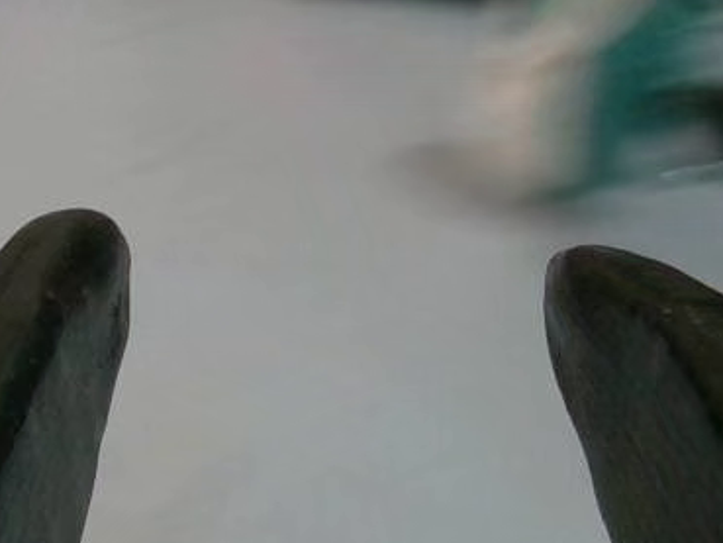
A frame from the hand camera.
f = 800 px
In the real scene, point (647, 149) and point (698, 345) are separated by 29.5 cm, point to point.
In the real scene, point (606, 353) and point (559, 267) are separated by 1.6 cm, point to point.
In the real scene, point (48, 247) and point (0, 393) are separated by 2.5 cm, point to point.
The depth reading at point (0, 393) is 6.3 cm.
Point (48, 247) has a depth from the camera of 8.4 cm.
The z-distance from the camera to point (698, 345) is 7.6 cm.
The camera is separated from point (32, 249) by 8.4 cm.
